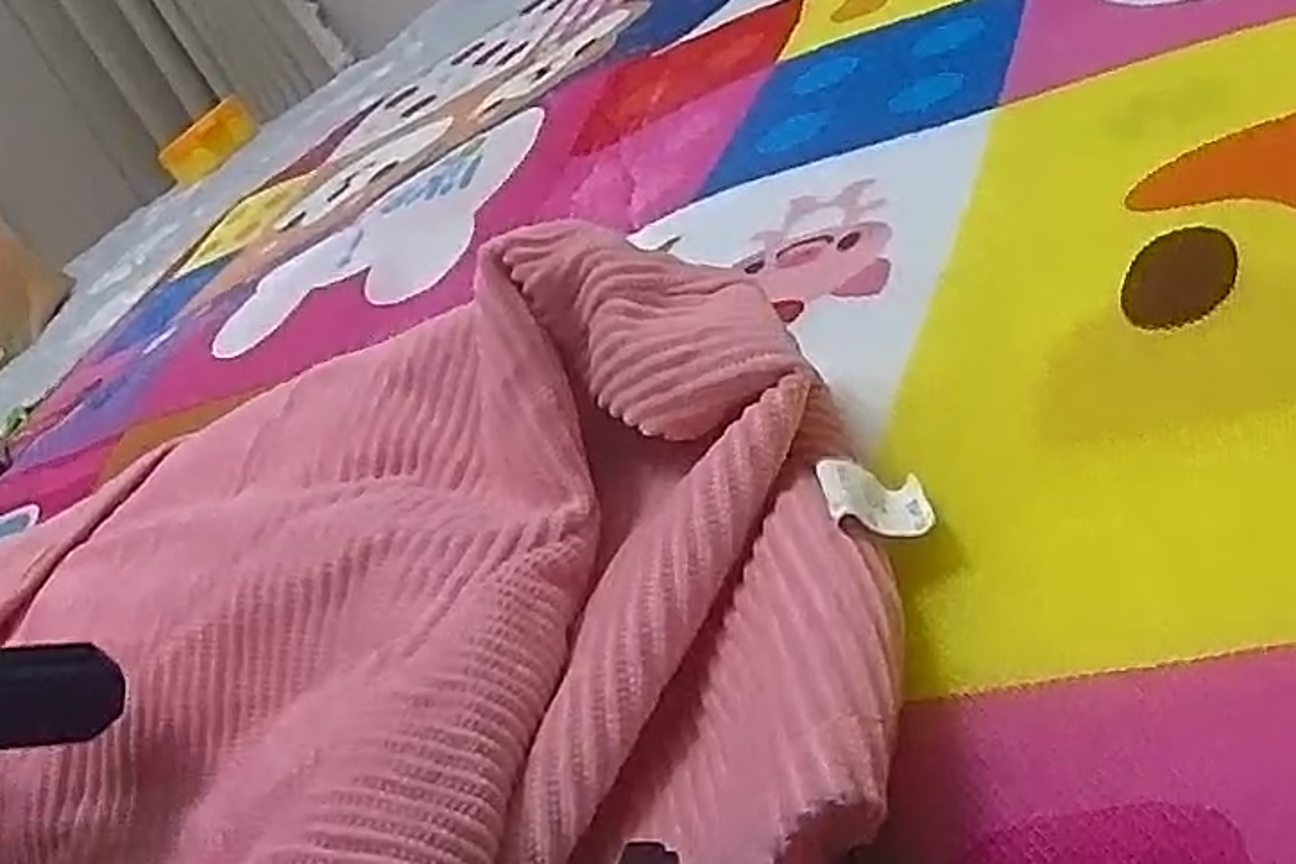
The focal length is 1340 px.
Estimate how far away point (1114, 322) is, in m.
0.221
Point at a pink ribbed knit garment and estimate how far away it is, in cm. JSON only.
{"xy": [518, 591], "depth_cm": 20.7}
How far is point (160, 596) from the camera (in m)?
0.235
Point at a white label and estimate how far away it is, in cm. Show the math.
Position in the image: (856, 494)
Opposite edges: (820, 487), (934, 515)
Apparent size = sqrt((934 - 820)**2 + (515 - 487)**2) = 117 px
Physical size ~ 1.8 cm
Depth = focal length * physical size / apparent size = 1340 * 1.8 / 117 = 20.6 cm
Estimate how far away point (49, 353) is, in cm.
107.1
